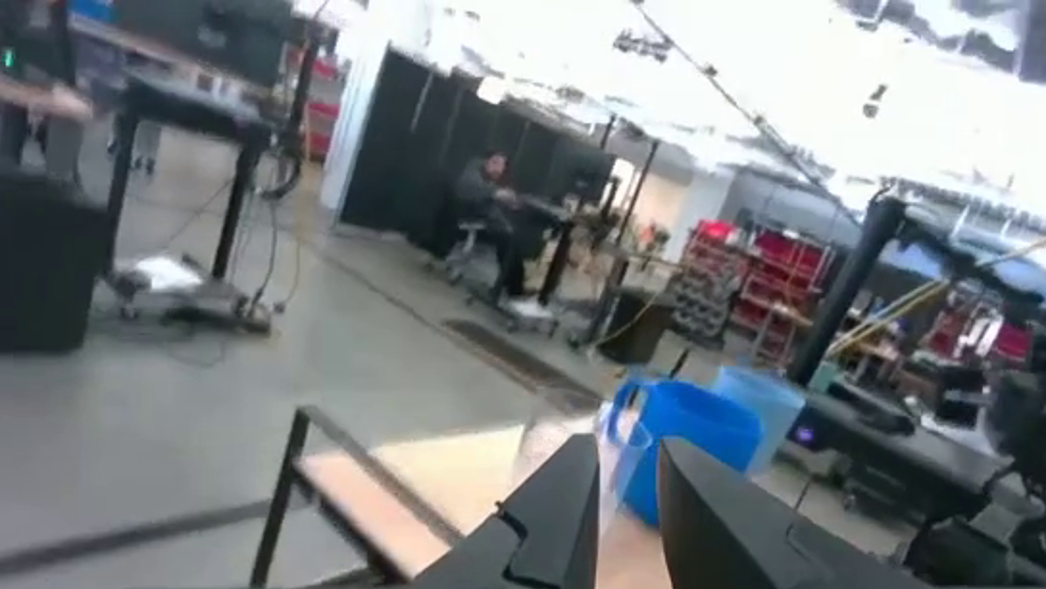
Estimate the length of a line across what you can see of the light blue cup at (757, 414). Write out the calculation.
Actual size ≈ 7.6 cm
Endpoints: (711, 386), (787, 432)
Apparent size = √((787 − 711)² + (432 − 386)²) = 89 px
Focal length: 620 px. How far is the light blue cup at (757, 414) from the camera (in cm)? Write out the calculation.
Depth = focal length × actual size ÷ apparent size = 620 × 7.6 ÷ 89 = 52.9 cm
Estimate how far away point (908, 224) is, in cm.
118.6
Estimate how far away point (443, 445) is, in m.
0.451
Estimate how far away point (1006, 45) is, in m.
3.585
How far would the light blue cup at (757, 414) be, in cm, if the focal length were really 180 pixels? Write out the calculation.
Depth = focal length × actual size ÷ apparent size = 180 × 7.6 ÷ 89 = 15.4 cm
